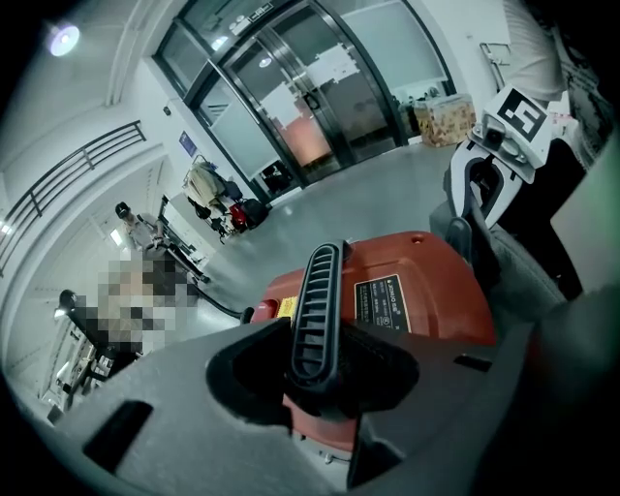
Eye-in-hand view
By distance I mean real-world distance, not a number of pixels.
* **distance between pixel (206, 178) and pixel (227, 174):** 0.35 metres
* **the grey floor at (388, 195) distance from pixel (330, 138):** 1.45 metres
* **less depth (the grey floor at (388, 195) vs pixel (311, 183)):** The grey floor at (388, 195)
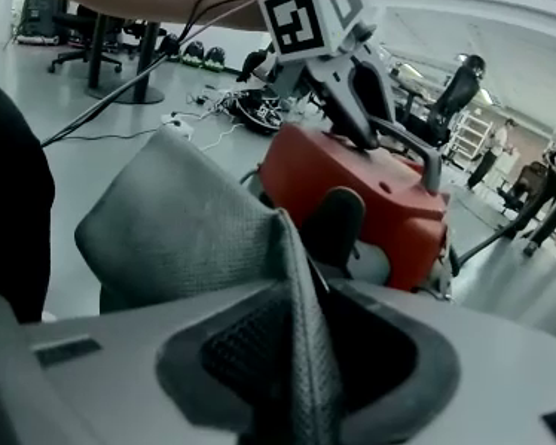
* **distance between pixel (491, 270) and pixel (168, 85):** 2.79 metres
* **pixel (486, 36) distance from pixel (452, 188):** 2.83 metres
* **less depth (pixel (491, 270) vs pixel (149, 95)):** Pixel (491, 270)
